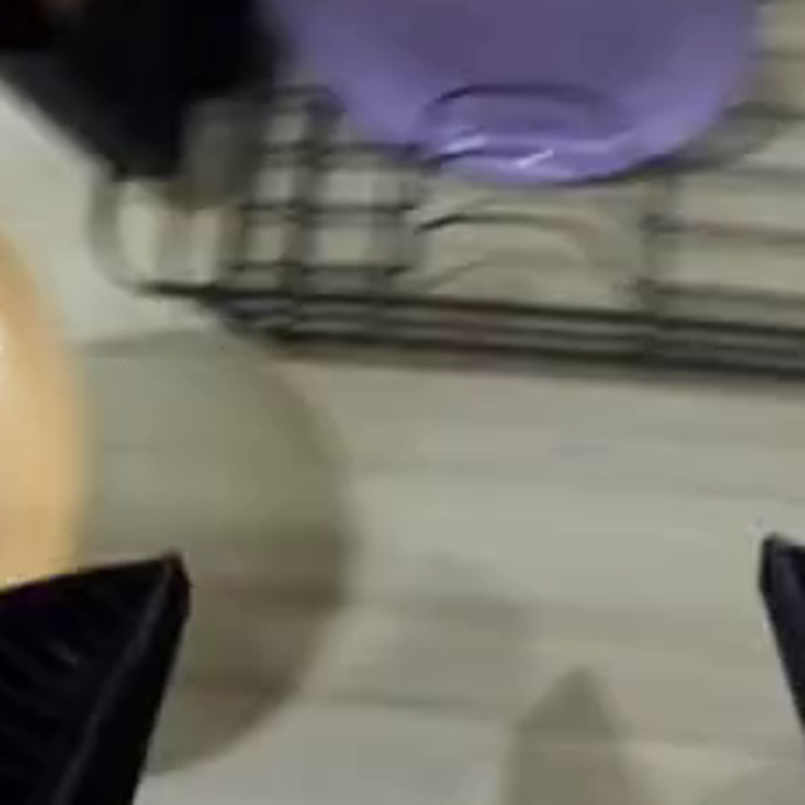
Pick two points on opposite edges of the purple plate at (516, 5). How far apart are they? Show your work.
True span ~ 17.3 cm
Opposite edges: (278, 14), (754, 14)
Span in pixels = 754 - 278 = 476 px
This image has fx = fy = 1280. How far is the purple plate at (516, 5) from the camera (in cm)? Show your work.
Depth = focal length * true span / span in pixels = 1280 * 17.3 / 476 = 46.5 cm
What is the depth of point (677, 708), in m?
0.47
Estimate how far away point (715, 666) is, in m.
0.47
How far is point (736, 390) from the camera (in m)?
0.50
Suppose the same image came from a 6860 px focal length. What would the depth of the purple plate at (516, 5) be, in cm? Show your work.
Depth = focal length * true span / span in pixels = 6860 * 17.3 / 476 = 249.3 cm
